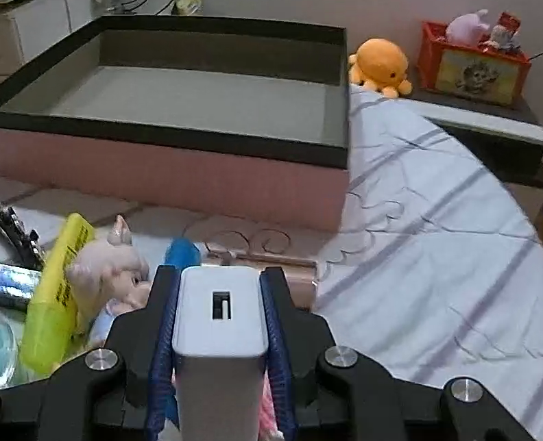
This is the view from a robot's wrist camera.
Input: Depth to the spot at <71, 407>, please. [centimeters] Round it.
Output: I'd say 6 centimeters.
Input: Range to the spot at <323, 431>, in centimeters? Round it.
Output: Maybe 7 centimeters.
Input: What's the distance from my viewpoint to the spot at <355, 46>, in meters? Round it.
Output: About 1.31 meters from the camera.
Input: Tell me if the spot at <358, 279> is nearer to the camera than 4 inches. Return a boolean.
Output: false
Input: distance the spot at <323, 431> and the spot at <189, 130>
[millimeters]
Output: My estimate is 195 millimeters.
